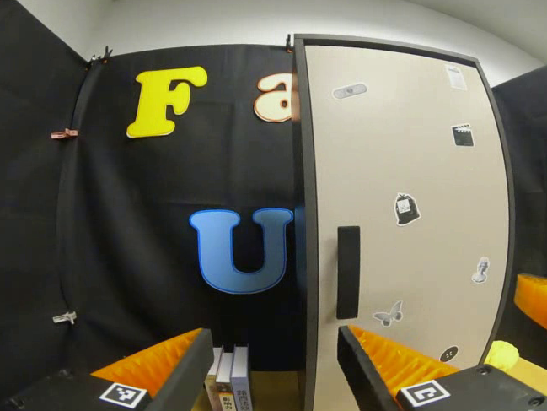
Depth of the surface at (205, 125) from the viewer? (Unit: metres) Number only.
0.826
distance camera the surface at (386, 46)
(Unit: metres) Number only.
0.372
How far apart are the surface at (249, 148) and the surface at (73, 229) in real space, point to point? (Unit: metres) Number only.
0.668
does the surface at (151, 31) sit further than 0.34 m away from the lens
Yes
